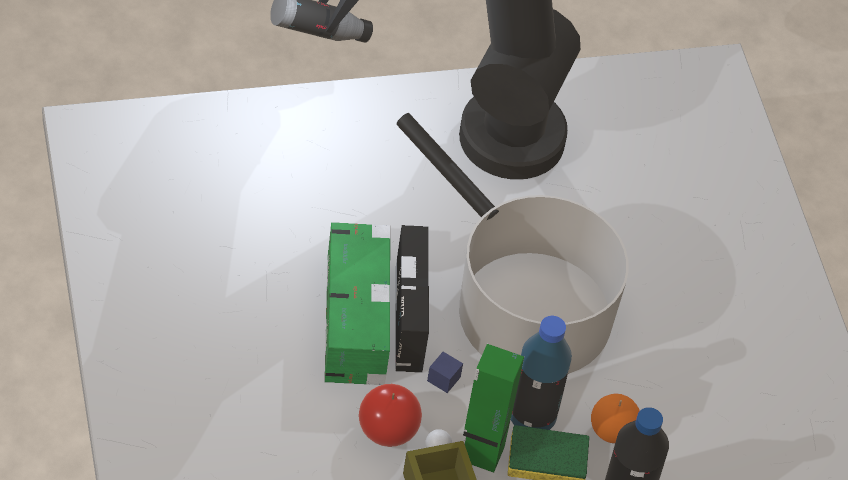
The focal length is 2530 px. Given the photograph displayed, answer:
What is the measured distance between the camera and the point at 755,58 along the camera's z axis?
4.62m

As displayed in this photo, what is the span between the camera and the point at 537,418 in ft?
9.99

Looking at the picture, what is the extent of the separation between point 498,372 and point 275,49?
1.74m

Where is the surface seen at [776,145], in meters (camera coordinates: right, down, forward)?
(0.473, -0.127, 3.397)

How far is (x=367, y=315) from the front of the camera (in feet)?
10.06

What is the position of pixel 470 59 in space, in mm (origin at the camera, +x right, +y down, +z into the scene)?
(84, -325, 4554)

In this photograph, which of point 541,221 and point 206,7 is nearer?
point 541,221

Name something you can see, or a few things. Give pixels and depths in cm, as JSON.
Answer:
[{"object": "pot", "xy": [533, 265], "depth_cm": 322.7}, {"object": "box", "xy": [412, 299], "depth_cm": 307.1}]

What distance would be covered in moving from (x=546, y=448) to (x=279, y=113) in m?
0.62

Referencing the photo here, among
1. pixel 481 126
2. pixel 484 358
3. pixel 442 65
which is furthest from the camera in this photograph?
pixel 442 65

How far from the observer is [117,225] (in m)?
3.21

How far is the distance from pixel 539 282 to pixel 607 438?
25.8 cm

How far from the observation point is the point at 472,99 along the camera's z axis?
334.9cm

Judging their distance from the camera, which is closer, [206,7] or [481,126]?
[481,126]

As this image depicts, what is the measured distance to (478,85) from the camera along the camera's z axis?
126.56 inches

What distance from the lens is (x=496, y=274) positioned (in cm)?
321.2

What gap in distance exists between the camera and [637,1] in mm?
4683

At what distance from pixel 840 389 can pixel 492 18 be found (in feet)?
2.08
